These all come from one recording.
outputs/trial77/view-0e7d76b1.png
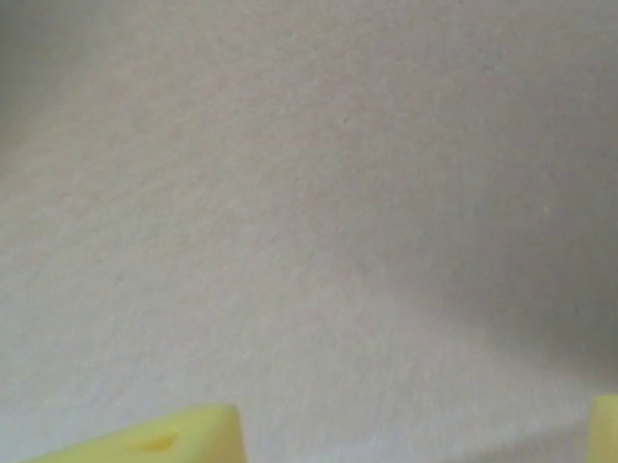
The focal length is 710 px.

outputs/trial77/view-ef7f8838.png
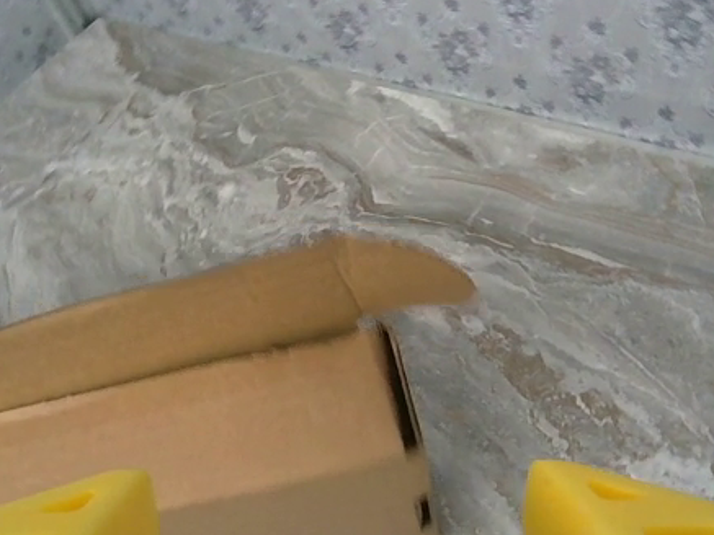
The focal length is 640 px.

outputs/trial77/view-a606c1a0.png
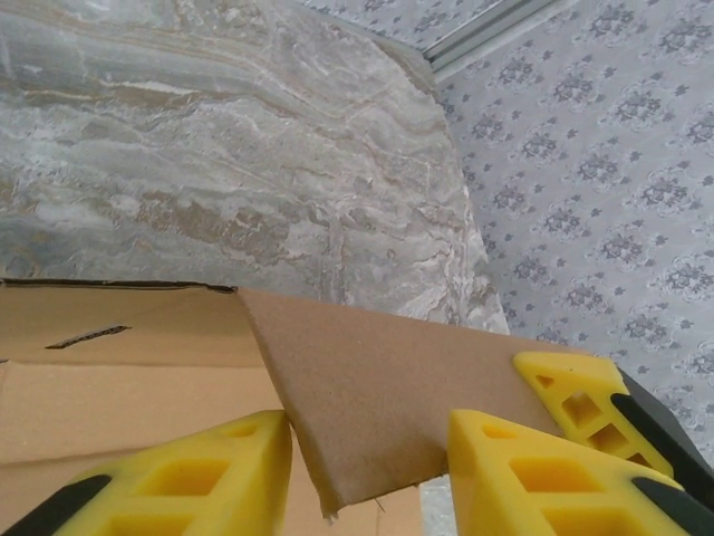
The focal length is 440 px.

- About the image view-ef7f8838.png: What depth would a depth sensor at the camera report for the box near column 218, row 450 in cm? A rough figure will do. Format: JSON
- {"result_cm": 22}
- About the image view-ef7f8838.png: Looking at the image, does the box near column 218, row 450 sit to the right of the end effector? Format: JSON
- {"result": false}
